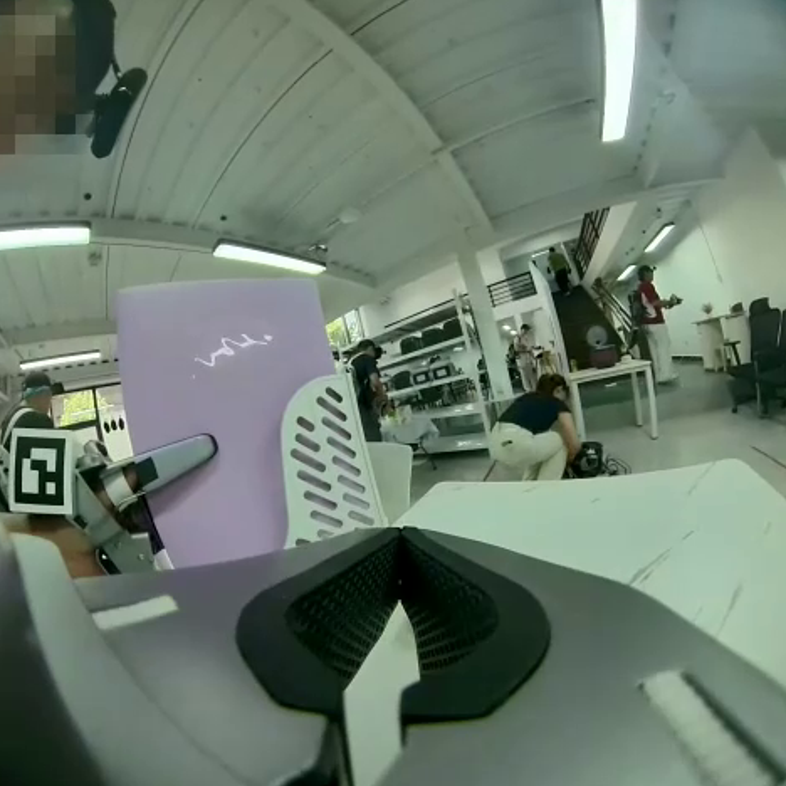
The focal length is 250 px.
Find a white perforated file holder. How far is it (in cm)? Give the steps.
Position in the image: (331, 471)
Edge pixels: (283, 465), (366, 446)
Apparent size = √((366 - 283)² + (465 - 446)²) = 85 px
Actual size ≈ 10.2 cm
Distance from the camera = focal length × actual size / apparent size = 250 × 10.2 / 85 = 30.0 cm
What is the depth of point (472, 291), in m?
3.076
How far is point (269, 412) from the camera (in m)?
0.267
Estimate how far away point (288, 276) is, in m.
3.038
